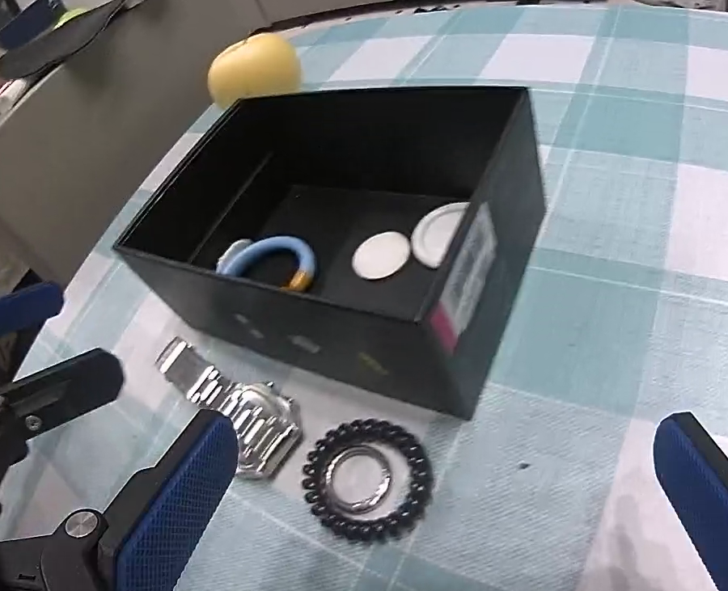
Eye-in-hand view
Prompt: Need depth of the point at column 365, row 479 from the camera. Answer in cm.
Response: 18.7 centimeters

Prompt: What distance separates the point at column 383, row 434 from the camera, in cm?
Response: 19.0 centimeters

Prompt: Range to the point at column 374, row 344, in cm?
Response: 16.1 centimeters

Prompt: Which object has the greater depth, the point at column 552, row 257 or the point at column 139, row 9?
Response: the point at column 139, row 9

Prompt: For the point at column 560, row 255 and the point at column 225, row 363, whose distance to the camera is larger?
Response: the point at column 225, row 363

